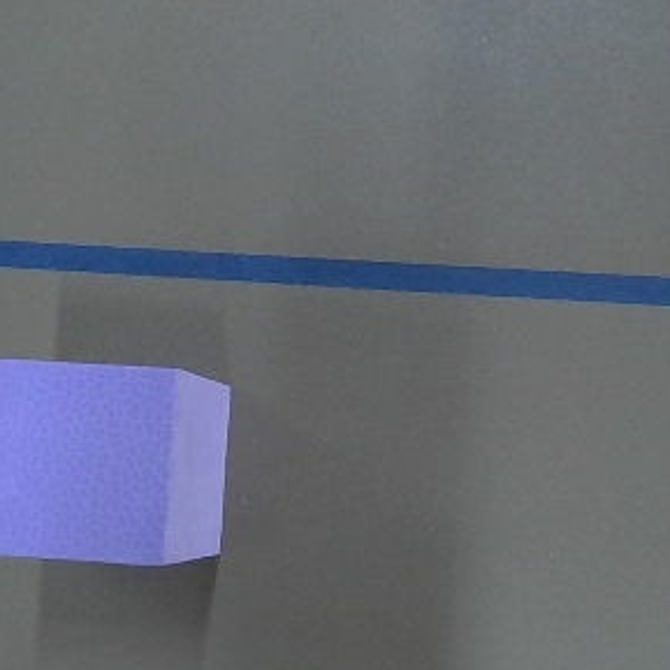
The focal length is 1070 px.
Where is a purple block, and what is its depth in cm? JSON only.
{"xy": [105, 455], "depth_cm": 32.6}
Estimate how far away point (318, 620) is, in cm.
37.9
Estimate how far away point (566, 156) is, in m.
0.376
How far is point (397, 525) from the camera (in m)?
0.378
